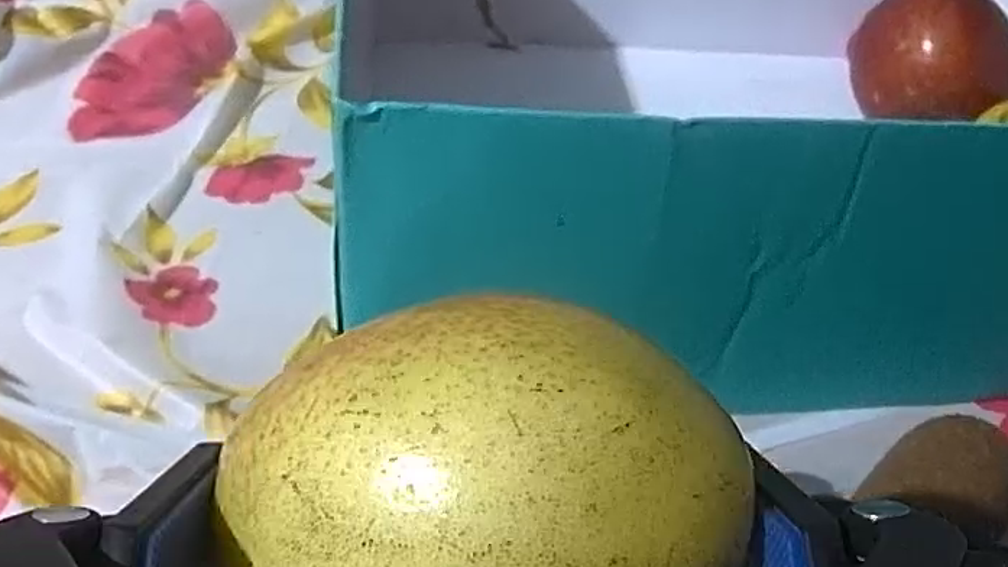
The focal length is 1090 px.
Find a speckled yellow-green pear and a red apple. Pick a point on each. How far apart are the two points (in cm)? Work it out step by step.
Speckled yellow-green pear: at (480, 518), depth ≈ 10.2 cm
Red apple: at (939, 48), depth ≈ 37.6 cm
Difference across the image ≈ 19.7 cm
Depth difference = 37.6 − 10.2 = 27.4 cm
Distance = √(difference across the image² + depth difference²) = √(19.7² + 27.4²) = 33.7 cm
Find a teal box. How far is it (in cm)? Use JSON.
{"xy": [642, 28], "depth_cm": 46.2}
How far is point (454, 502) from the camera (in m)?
0.103
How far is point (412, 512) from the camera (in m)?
0.103
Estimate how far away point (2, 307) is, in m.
0.334
